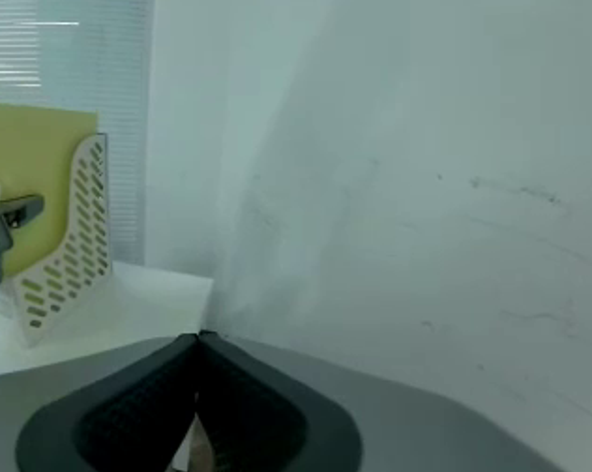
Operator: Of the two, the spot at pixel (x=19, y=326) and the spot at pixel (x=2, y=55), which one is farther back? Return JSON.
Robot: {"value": "spot at pixel (x=2, y=55)"}
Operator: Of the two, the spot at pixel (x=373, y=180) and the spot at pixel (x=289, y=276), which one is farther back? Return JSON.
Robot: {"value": "spot at pixel (x=289, y=276)"}
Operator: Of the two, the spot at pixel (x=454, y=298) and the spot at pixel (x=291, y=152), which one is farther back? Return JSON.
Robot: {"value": "spot at pixel (x=291, y=152)"}
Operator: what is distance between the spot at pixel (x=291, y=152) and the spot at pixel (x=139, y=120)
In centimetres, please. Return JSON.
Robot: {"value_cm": 57.9}
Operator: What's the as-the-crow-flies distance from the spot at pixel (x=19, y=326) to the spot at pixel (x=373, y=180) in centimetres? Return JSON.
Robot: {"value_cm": 58.0}
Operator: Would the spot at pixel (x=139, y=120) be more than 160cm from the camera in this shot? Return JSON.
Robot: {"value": false}
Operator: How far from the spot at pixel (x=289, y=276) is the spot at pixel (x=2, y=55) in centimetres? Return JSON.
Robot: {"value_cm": 112.2}
